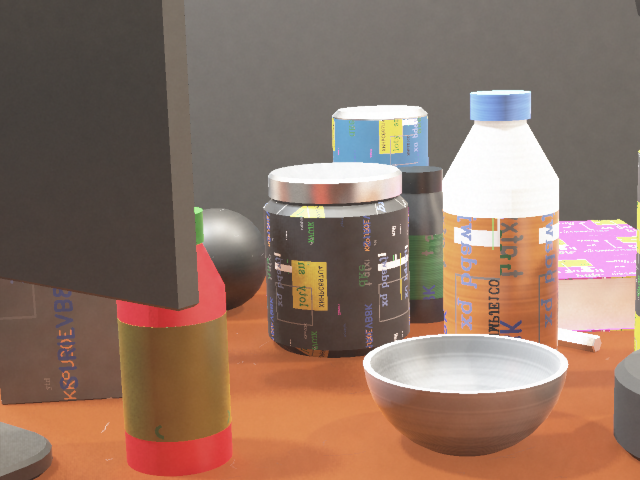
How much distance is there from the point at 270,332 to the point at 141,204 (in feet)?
1.163

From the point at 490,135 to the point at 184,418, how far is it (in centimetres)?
21.0

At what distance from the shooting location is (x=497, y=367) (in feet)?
1.775

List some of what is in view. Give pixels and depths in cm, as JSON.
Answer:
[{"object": "bowl", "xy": [465, 370], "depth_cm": 54.5}, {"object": "bottle", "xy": [501, 227], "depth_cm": 56.6}]

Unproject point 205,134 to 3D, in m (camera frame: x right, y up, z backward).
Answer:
(-0.114, 0.105, -1.160)

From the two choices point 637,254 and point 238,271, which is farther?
point 238,271

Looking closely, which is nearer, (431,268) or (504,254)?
(504,254)

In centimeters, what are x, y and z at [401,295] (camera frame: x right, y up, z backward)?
(4.6, -3.1, -65.1)

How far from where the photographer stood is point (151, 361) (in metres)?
0.474

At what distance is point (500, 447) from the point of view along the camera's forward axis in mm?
486

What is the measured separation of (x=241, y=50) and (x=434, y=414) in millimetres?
737

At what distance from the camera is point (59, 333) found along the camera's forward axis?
1.888 feet

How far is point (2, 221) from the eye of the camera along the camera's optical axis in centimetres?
35.6

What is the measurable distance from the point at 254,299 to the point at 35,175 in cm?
44.7

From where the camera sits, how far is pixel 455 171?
0.580 meters

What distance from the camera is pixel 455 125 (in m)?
1.195

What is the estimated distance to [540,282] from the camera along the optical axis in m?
0.576

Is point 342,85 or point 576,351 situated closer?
point 576,351
